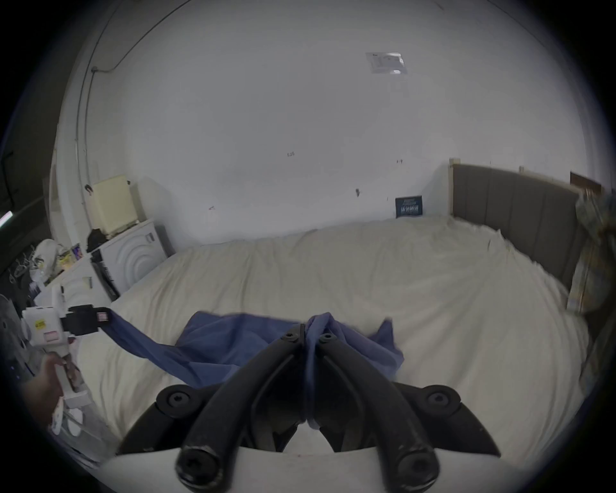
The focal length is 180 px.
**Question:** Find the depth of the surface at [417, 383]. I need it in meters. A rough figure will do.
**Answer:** It's 0.21 meters away.

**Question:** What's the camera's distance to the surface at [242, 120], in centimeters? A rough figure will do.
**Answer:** The surface at [242, 120] sits about 88 centimeters away.

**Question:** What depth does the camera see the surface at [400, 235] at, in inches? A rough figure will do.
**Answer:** Somewhere near 28 inches.

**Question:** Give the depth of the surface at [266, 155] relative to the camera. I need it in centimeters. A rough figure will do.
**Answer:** About 96 centimeters.

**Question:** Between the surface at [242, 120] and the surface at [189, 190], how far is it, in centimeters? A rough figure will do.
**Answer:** Around 64 centimeters.

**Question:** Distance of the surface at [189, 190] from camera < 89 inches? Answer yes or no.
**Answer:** yes

